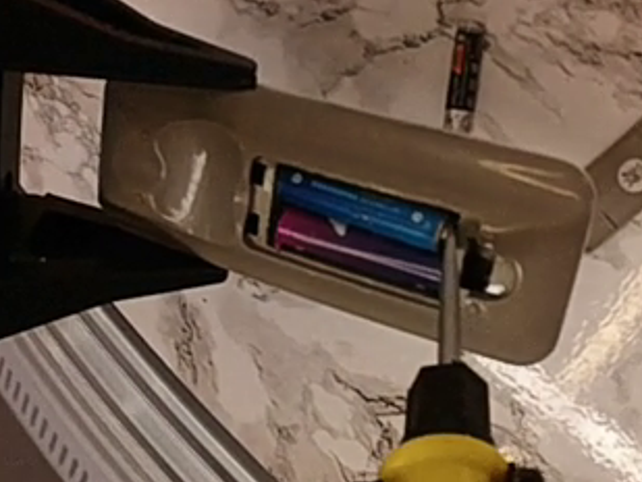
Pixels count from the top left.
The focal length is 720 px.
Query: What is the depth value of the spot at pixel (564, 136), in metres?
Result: ~0.24 metres.
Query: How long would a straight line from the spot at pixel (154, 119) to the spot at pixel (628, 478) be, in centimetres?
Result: ~20 centimetres.
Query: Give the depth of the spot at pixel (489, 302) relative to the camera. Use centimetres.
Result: ~16 centimetres.
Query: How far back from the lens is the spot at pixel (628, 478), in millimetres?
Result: ~234 millimetres.
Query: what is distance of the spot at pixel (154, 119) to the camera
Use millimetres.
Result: ~181 millimetres.
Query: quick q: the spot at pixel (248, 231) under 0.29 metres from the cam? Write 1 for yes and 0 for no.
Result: 1
